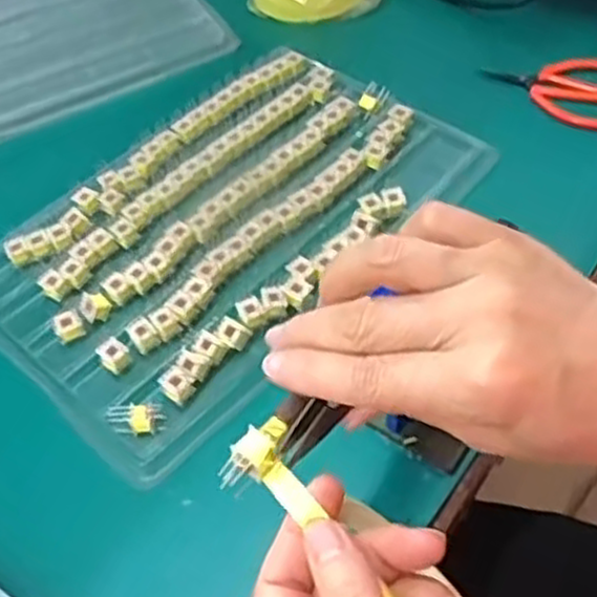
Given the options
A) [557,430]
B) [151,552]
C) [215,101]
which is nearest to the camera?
[557,430]

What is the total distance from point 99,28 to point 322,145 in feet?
0.84

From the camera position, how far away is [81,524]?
0.42 meters

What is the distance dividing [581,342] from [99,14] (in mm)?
571

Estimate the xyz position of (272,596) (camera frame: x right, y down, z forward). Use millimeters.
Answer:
(-9, 101, 282)

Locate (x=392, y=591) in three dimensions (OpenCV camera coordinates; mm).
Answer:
(32, 99, 281)

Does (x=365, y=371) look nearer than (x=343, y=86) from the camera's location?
Yes

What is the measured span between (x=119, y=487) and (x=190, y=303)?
113 millimetres

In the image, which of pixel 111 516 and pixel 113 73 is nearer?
pixel 111 516

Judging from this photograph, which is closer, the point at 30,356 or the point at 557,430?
the point at 557,430

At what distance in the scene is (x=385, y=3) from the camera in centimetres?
69.9

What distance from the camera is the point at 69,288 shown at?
0.50 m

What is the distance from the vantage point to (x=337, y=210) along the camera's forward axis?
1.750 ft

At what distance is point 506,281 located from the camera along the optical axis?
27.1 cm

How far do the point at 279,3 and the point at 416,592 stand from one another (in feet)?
1.70

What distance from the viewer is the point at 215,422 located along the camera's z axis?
1.466ft

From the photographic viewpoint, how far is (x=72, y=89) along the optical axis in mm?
628

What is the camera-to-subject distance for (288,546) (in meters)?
0.29

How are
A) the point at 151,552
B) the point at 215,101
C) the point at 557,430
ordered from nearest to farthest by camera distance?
1. the point at 557,430
2. the point at 151,552
3. the point at 215,101

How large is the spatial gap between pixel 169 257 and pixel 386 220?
14.4 cm

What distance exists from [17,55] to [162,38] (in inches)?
4.88

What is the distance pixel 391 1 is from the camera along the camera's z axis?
0.69m

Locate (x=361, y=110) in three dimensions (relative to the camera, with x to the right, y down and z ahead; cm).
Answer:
(4.6, -13.9, 58.2)
